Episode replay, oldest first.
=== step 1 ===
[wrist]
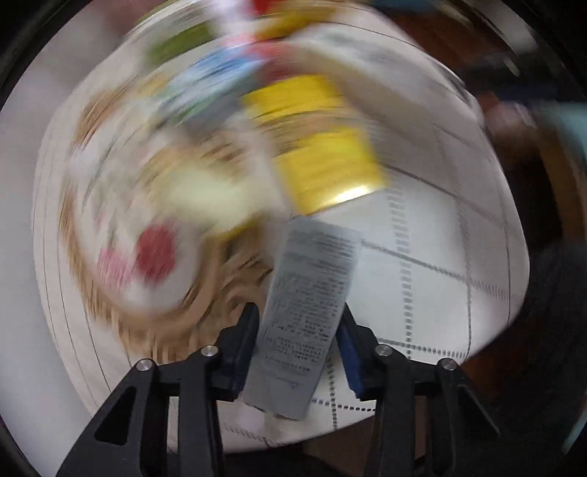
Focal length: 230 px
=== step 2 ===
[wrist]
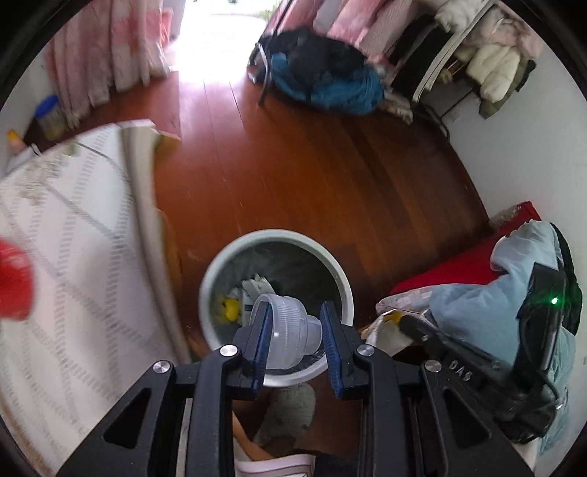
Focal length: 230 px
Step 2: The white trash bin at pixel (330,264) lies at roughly 385 millimetres from the camera.
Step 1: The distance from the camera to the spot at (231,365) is 73 millimetres.
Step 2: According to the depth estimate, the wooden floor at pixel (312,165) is 795 millimetres from the camera.
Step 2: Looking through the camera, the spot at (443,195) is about 1108 millimetres away.
